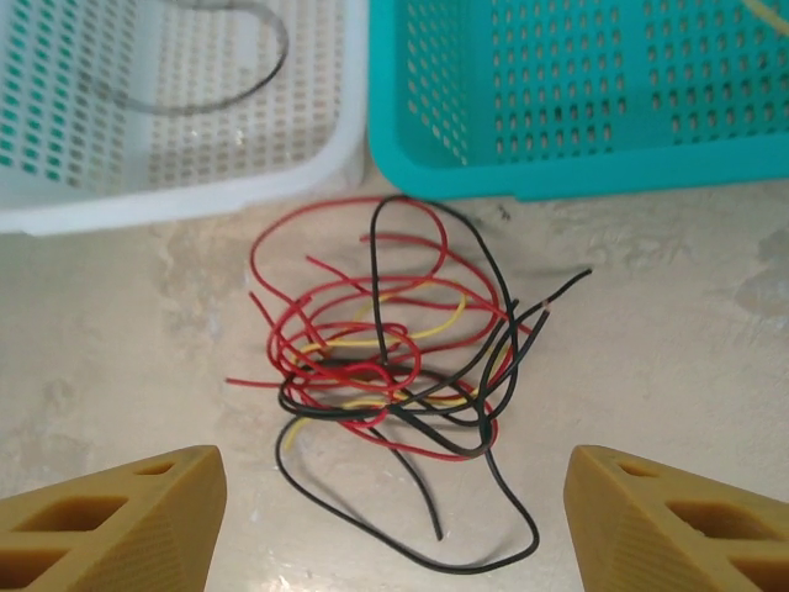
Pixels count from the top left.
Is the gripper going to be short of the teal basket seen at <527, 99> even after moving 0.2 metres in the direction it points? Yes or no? yes
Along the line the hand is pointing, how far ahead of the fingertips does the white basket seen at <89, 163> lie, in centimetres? about 28.3 centimetres
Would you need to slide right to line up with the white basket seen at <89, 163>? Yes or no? no
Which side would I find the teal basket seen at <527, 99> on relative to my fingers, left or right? right
